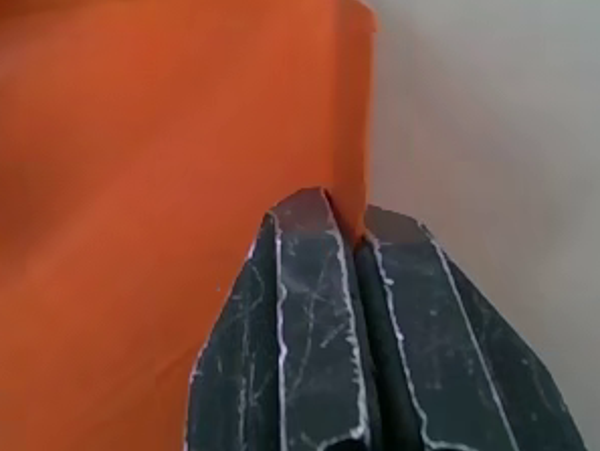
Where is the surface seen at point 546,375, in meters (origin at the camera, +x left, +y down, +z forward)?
(-0.021, 0.012, 0.069)

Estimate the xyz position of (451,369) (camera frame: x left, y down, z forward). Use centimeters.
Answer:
(-1.2, 1.2, 6.7)

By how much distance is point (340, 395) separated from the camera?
6.3cm

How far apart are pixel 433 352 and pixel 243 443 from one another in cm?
1.7

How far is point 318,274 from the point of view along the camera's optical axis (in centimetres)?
7.5

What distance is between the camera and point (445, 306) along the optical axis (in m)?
0.072

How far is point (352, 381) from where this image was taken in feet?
0.210

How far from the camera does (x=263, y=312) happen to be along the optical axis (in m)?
0.073

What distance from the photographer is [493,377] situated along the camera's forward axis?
0.067 meters

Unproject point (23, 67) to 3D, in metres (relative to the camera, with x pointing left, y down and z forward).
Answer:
(0.050, -0.028, 0.139)

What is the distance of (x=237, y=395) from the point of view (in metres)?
0.066

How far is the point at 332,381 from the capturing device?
0.209 feet

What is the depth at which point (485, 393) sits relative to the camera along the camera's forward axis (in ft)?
0.216
